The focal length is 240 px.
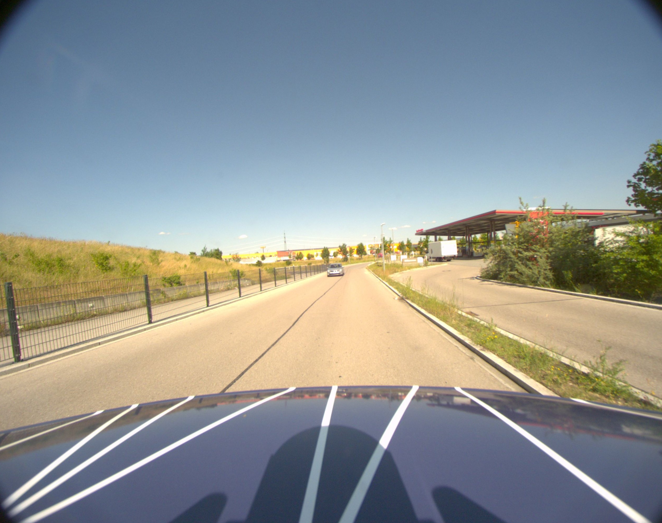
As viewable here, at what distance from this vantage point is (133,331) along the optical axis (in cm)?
668

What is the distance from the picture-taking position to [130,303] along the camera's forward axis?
11159 millimetres

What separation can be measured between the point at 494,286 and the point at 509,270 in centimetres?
126

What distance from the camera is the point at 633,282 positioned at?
6405 mm

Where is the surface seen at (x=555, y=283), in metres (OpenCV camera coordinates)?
(8.85, 0.87, 9.20)

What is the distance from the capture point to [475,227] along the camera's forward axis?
47.0 metres

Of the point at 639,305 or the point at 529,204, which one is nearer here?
the point at 639,305

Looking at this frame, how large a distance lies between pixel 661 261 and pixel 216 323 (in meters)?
11.6

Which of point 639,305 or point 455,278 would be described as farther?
point 455,278

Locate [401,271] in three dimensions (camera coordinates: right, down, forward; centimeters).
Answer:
(771, 107, 2556)

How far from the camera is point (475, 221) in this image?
38.3m

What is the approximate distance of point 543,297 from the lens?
7792 mm

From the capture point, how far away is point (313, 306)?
9140 mm

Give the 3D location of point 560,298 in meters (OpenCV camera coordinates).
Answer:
(7.30, 1.18, 7.40)

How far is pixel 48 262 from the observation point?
589 inches

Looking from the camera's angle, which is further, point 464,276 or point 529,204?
point 464,276

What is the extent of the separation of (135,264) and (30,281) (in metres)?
5.91

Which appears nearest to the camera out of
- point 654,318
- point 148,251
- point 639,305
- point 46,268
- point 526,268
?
point 654,318

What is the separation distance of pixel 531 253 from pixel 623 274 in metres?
5.09

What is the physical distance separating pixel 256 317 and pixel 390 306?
15.3ft

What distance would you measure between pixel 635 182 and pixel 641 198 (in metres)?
0.78

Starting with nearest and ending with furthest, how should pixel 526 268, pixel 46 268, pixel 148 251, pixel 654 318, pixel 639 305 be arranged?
pixel 654 318 < pixel 639 305 < pixel 526 268 < pixel 46 268 < pixel 148 251

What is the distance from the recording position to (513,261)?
9.74 metres
